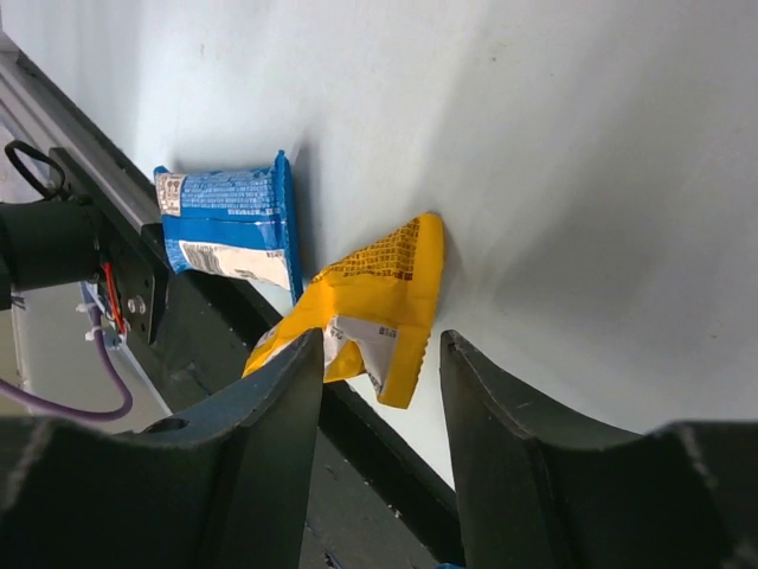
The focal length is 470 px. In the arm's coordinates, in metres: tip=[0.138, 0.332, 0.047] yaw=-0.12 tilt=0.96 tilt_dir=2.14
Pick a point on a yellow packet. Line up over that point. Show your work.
Yellow packet: at (372, 301)
Going straight down, the gripper lands at: (380, 339)
Offset right in the picture: about -0.006 m
Offset up in the picture: about 0.011 m
Picture right, in the arm's axes = (cos(yaw), sin(yaw)) = (cos(-0.12), sin(-0.12)) = (0.993, -0.120)
Picture up, in the arm's axes = (-sin(yaw), cos(yaw)) = (0.120, 0.993)
Move = offset right * picture right + offset up * picture up = -0.006 * (0.993, -0.120) + 0.011 * (0.120, 0.993) = (-0.005, 0.012) m
Goal = tip + move = (0.138, 0.332) + (-0.005, 0.012) = (0.133, 0.344) m
Length of the move = sqrt((-0.005)^2 + 0.012^2) = 0.013 m
Lined up before the move (within 0.02 m)? 0.013 < 0.02, so yes
